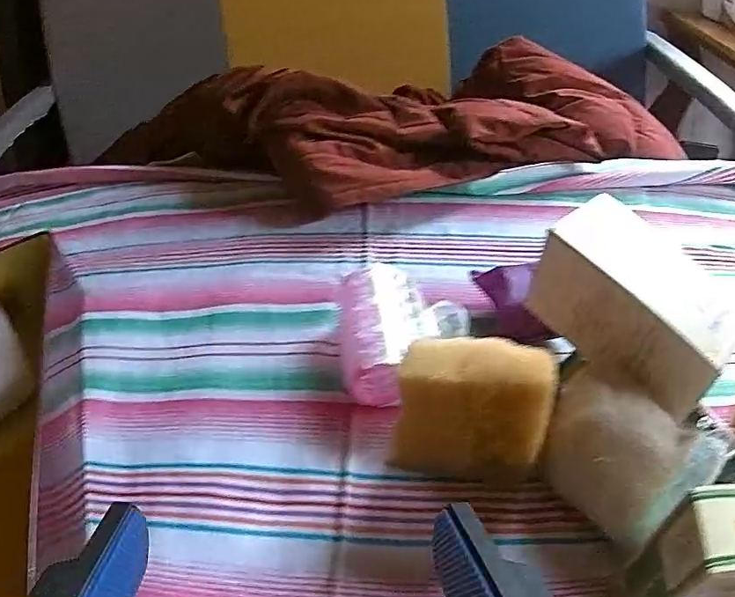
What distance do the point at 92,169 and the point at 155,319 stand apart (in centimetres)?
24.2

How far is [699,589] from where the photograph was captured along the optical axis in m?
0.124

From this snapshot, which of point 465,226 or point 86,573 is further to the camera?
point 465,226

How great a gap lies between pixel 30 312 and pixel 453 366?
29.2cm

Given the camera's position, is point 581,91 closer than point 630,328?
No

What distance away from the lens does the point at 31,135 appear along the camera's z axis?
92.8 centimetres

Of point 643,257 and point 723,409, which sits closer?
point 643,257

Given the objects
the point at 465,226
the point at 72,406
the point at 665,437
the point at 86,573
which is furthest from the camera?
the point at 465,226

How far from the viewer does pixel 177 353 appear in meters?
0.285

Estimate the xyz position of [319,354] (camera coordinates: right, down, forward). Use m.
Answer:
(-0.025, 0.029, 0.279)

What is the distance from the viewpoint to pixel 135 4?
2.669 ft

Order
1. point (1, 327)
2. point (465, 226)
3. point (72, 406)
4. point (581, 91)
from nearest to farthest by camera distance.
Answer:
point (72, 406), point (1, 327), point (465, 226), point (581, 91)

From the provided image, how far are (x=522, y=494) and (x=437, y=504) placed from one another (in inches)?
1.50

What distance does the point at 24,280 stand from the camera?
1.024ft

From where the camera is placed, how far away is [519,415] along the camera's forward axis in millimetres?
186

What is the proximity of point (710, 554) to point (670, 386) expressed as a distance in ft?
0.292

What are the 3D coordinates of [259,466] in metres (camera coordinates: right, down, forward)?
(-0.047, 0.074, 0.228)

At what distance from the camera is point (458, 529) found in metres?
0.100

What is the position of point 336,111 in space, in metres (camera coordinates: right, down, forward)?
(-0.019, -0.139, 0.385)

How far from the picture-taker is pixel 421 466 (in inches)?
8.67

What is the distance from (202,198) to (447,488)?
303mm

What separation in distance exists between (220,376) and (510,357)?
15.3cm

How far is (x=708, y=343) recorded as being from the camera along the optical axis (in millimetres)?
186
